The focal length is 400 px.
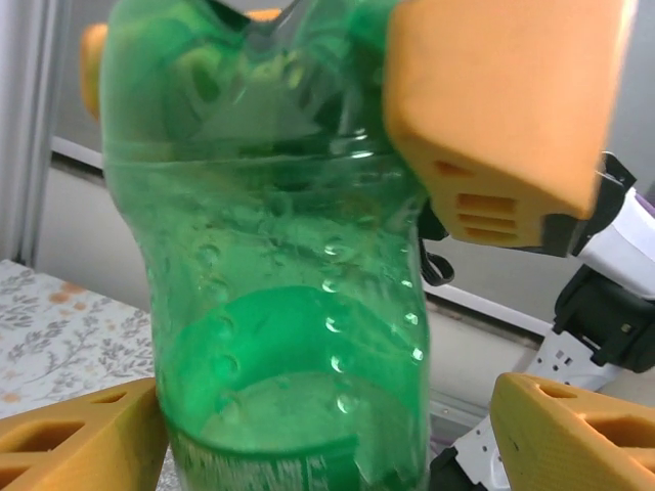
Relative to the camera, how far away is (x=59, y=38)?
0.639 m

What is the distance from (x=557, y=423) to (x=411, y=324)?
0.029 m

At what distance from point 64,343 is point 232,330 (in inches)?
25.68

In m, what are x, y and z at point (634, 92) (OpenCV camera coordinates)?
(0.458, -0.226, 0.588)

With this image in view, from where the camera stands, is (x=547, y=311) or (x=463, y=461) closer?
(x=463, y=461)

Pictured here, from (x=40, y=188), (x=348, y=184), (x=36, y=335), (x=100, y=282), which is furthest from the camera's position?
(x=100, y=282)

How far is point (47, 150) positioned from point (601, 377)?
86.4cm

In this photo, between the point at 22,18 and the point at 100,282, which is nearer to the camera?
the point at 22,18

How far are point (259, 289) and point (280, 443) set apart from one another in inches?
1.01

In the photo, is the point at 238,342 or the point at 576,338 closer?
the point at 238,342

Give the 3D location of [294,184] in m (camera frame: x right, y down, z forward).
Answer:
(-0.005, -0.010, 0.063)

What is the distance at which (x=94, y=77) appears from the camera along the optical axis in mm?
72

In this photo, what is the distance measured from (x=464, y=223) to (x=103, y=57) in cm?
7.2

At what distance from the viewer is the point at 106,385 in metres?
0.555

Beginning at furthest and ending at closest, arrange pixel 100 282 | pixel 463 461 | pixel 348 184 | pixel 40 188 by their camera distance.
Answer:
1. pixel 100 282
2. pixel 40 188
3. pixel 463 461
4. pixel 348 184

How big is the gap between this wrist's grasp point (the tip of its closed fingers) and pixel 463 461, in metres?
0.454

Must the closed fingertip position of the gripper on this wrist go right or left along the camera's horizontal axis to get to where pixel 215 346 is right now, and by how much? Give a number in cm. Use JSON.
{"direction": "left", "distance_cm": 2.0}

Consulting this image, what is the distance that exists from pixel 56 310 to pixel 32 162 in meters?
0.264

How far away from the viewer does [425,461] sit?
0.082m

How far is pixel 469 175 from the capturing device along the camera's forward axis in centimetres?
5.5

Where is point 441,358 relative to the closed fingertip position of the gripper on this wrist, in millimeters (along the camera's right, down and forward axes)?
(243, 198, 737)

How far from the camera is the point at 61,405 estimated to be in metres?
0.077

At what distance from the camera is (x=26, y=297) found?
0.643 m

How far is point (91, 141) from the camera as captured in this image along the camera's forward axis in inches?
28.95

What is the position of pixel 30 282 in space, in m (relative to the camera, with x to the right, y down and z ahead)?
(-0.495, 0.063, 0.674)

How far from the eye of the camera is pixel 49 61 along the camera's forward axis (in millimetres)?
641

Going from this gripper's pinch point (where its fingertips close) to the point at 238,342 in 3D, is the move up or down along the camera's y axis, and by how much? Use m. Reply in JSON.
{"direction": "up", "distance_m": 0.019}
